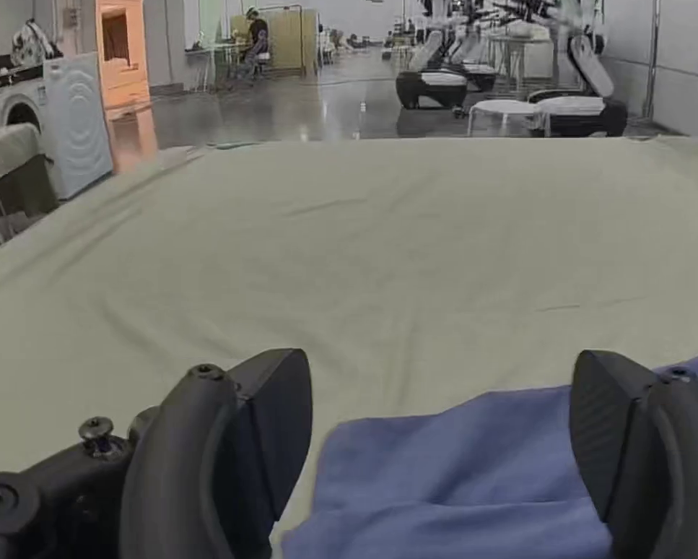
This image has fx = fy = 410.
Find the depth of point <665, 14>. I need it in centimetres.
213.7cm.
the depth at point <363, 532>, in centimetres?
25.1cm.
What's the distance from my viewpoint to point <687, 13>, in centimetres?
187.2cm.
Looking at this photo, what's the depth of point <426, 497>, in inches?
10.6in.
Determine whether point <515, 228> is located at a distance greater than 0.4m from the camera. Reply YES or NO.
YES.
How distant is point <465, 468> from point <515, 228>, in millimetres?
410mm.
